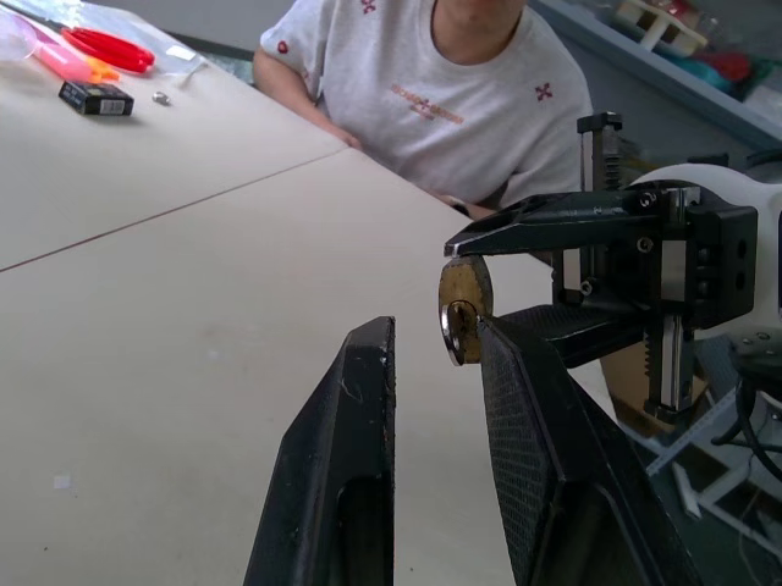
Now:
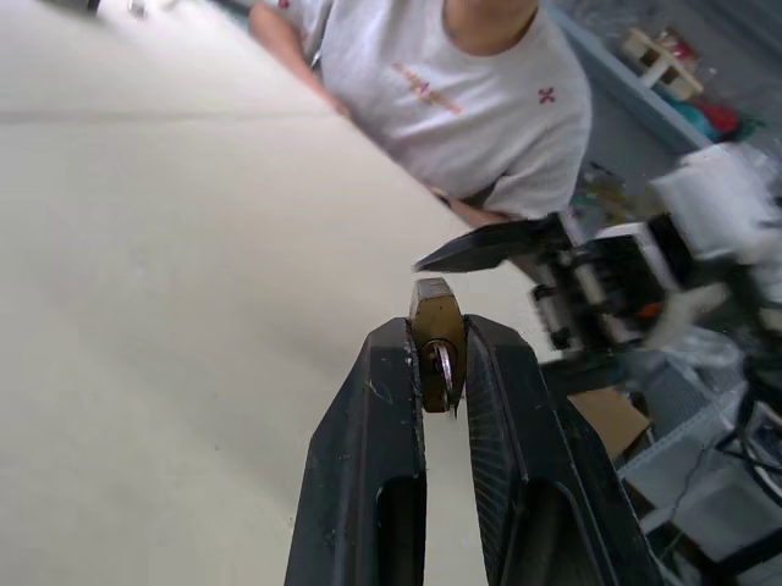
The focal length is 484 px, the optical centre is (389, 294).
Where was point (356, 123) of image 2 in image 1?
[365, 151]
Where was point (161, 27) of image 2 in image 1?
[184, 108]
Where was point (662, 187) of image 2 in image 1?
moved
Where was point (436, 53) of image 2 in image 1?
[431, 69]
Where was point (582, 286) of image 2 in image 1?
moved
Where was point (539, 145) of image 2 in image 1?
[544, 139]
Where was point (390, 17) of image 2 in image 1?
[382, 45]
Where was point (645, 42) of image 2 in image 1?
[639, 5]
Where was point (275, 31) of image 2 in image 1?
[278, 76]
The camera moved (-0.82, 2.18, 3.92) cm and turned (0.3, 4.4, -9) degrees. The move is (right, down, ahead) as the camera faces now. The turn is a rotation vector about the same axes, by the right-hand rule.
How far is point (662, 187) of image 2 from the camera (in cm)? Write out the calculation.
Match in image 1: it moved, so can't triangulate
Depth by eye ~ 17.0 cm
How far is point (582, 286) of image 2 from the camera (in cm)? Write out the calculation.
Match in image 1: it moved, so can't triangulate
Depth by eye ~ 20.4 cm
